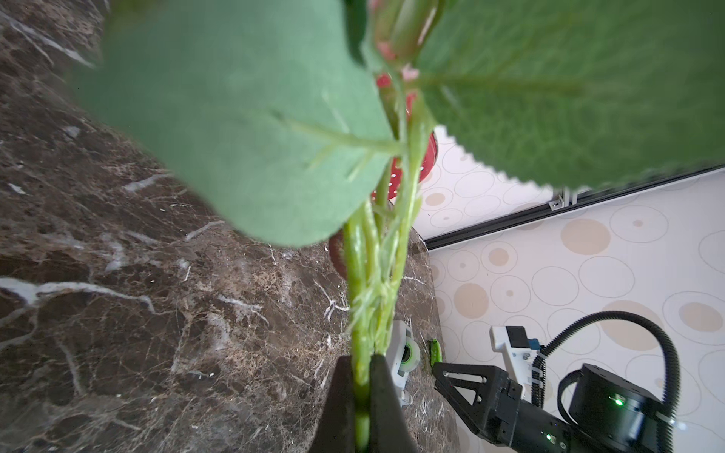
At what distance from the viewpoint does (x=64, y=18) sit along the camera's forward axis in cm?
19.1

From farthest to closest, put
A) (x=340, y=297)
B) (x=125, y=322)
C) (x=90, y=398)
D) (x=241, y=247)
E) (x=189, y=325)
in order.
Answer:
(x=340, y=297)
(x=241, y=247)
(x=189, y=325)
(x=125, y=322)
(x=90, y=398)

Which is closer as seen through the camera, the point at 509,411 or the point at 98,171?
the point at 98,171

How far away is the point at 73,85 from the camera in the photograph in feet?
0.60

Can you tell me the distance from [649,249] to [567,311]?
0.777ft

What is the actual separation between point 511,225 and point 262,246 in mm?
800

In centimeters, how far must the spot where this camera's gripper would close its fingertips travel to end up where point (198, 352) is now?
17.5

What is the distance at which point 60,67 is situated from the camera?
18.1 centimetres

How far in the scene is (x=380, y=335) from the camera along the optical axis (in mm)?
86

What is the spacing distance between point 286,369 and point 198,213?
173 mm

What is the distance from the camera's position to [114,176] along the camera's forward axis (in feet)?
0.62

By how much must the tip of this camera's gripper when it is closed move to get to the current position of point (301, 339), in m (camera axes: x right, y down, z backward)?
(-0.067, 0.074, -0.203)

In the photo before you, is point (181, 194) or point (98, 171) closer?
point (98, 171)

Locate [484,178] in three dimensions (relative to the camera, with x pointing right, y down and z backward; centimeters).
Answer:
(34.7, -12.2, -69.5)

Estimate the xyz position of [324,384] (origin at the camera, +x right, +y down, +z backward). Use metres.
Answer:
(-0.041, 0.180, -0.308)

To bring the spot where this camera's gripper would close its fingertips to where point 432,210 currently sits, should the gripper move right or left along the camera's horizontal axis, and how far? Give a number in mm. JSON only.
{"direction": "right", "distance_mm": 234}

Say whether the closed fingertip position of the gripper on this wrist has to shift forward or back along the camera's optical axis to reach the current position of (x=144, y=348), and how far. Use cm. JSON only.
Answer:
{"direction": "forward", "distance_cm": 8.2}

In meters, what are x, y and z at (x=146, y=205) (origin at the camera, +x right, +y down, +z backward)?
(-0.169, -0.015, -0.202)

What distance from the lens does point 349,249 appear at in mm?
75

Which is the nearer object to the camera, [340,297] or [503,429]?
[503,429]

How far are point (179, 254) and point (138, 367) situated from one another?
0.08m

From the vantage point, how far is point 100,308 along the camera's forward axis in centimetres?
16.4

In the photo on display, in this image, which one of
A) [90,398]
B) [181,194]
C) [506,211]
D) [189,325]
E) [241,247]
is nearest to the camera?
[90,398]

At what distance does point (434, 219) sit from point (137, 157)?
77.1 centimetres

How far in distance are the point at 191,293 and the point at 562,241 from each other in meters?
0.90

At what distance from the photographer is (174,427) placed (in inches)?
7.04

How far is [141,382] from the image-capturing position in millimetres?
171
